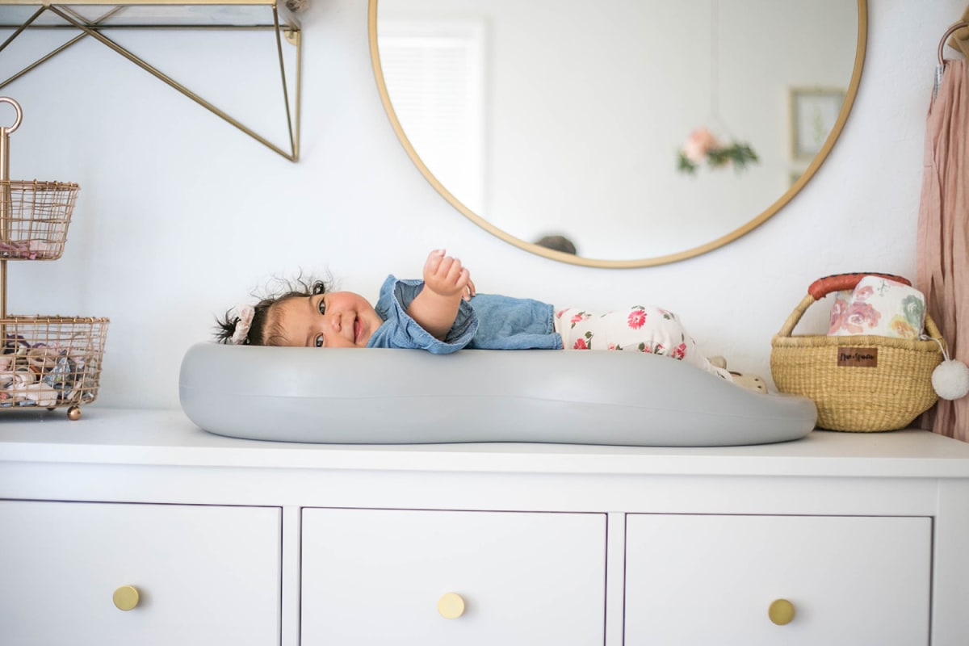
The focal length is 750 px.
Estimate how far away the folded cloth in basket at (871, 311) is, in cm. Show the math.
Edge pixels: (833, 304), (926, 309)
Physical size ≈ 17.6 cm
Apparent size = √((926 − 833)² + (309 − 304)²) = 93 px
Depth = focal length × physical size ÷ apparent size = 750 × 17.6 ÷ 93 = 141.9 cm
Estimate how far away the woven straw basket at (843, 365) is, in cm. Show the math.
Edge pixels: (770, 353), (942, 353)
Physical size ≈ 32.0 cm
Apparent size = 942 − 770 = 172 px
Depth = focal length × physical size ÷ apparent size = 750 × 32.0 ÷ 172 = 139.5 cm
